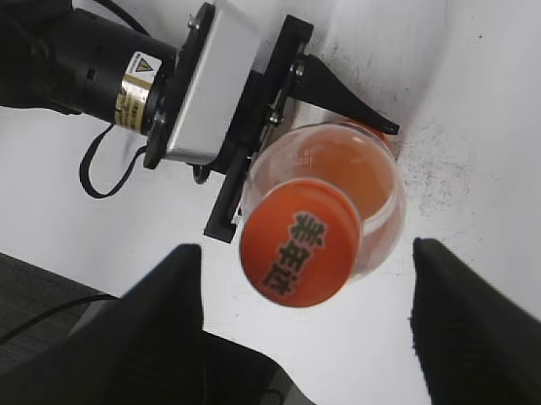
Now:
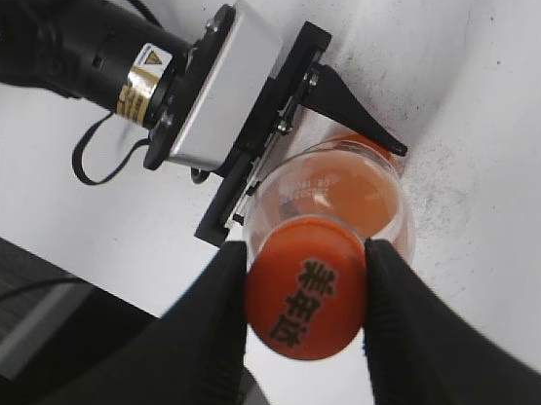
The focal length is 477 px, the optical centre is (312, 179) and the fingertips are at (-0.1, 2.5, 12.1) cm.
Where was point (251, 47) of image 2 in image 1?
[231, 40]
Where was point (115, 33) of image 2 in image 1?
[105, 45]
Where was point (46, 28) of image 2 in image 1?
[39, 46]
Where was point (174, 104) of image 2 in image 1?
[166, 103]
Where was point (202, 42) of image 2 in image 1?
[186, 41]
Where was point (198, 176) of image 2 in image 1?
[199, 176]
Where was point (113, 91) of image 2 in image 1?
[109, 101]
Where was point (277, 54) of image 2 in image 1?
[258, 44]
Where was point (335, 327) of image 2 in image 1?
[326, 276]
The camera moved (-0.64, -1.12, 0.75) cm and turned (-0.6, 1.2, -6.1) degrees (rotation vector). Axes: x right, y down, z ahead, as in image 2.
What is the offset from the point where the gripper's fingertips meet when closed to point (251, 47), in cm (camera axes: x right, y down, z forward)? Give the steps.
Match in image 1: (231, 40)
Lens distortion: small
Without the rotation = (231, 40) rotated by (0.6, -1.2, 6.1) degrees = (236, 26)
Shift in y = 26 - 47 = -21 px
Pixels from centre = 26 - 179 = -153 px
Depth = (focal length * move down - pixels from centre * move ahead) / shift = (477 * (-1.12) - (-153) * 0.75) / (-21) = (-534.24 - (-114.75)) / (-21) = -419.49 / (-21) = 20.0 cm
Right of the camera = (x - centre x) * depth / focal length = (251 - 312) * 20.0 / 477 = -2.6 cm
Down from the camera = (y - centre y) * depth / focal length = (47 - 179) * 20.0 / 477 = -5.5 cm
From the fingertips = (right, down, depth) - fingertips = (-2.6, -5.5, 20.0) - (-0.1, 2.5, 12.1) = (-2.5, -8.0, 7.9) cm
If I closed now, would that point be between the fingertips? no
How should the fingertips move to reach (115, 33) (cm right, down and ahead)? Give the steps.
Match in image 1: (105, 45)
Lens distortion: small
Without the rotation = (105, 45) rotated by (0.6, -1.2, 6.1) degrees = (108, 16)
Shift in y = 16 - 33 = -17 px
Pixels from centre = 16 - 179 = -163 px
Depth = (focal length * move down - pixels from centre * move ahead) / shift = (477 * (-1.12) - (-163) * 0.75) / (-17) = (-534.24 - (-122.25)) / (-17) = -411.99 / (-17) = 24.2 cm
Right of the camera = (x - centre x) * depth / focal length = (115 - 312) * 24.2 / 477 = -10.0 cm
Down from the camera = (y - centre y) * depth / focal length = (33 - 179) * 24.2 / 477 = -7.4 cm
From the fingertips = (right, down, depth) - fingertips = (-10.0, -7.4, 24.2) - (-0.1, 2.5, 12.1) = (-9.9, -9.9, 12.1) cm
If I closed now, would that point be between the fingertips? no
